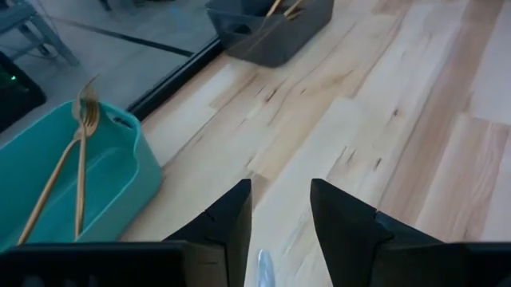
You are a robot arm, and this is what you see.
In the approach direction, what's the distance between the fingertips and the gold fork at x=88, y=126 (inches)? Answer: approx. 7.1 inches
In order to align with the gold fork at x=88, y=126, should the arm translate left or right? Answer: left
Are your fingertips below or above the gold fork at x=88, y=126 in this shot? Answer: below
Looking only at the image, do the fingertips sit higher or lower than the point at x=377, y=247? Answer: higher
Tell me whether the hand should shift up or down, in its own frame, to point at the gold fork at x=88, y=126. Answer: down
